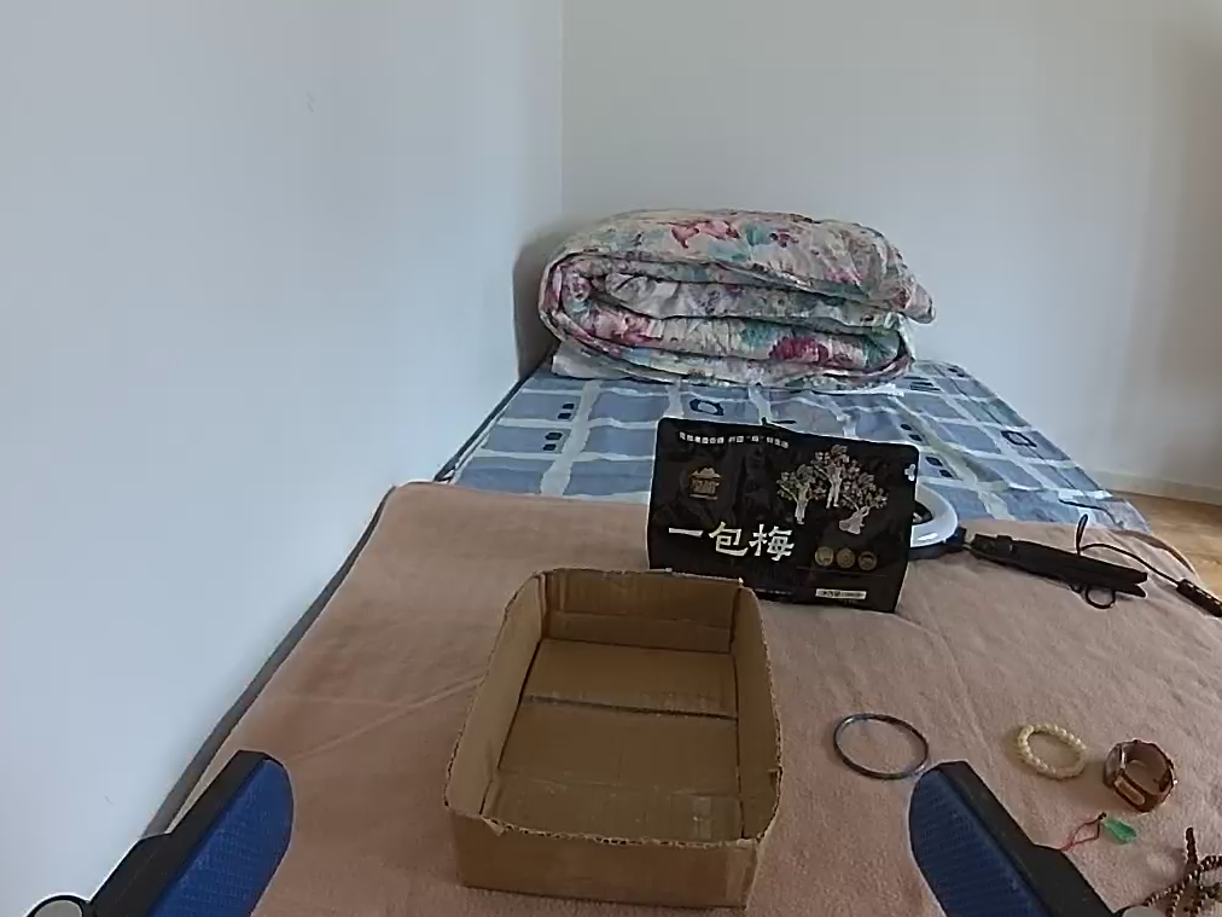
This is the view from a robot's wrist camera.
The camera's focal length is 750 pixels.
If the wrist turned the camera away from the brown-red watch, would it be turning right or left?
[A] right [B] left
B
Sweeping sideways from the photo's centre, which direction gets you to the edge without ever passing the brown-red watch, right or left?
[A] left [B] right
A
